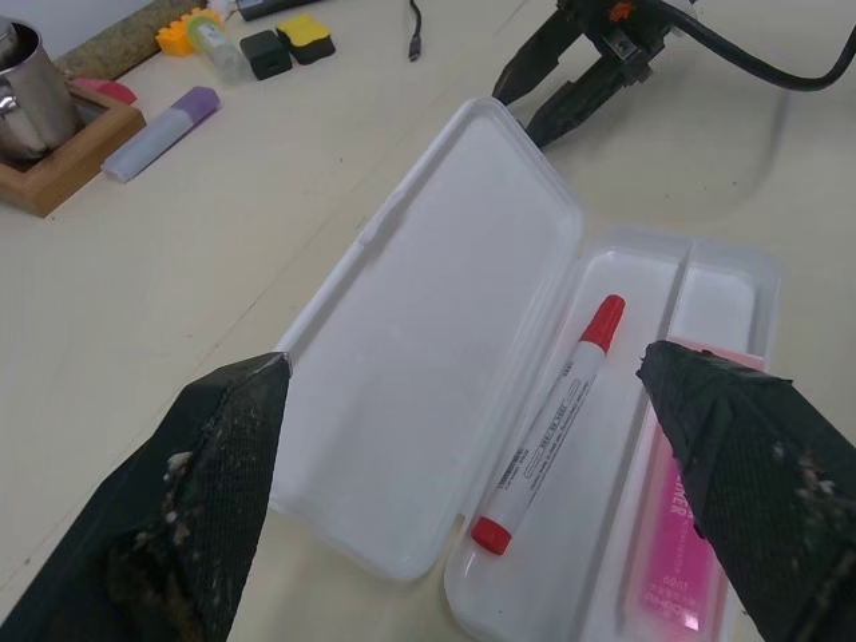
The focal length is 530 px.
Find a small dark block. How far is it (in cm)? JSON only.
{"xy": [269, 59], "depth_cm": 46.7}
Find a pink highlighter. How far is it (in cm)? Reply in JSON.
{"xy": [676, 587], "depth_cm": 16.9}
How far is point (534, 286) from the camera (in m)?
0.250
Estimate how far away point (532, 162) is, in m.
0.260
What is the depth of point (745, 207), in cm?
27.9
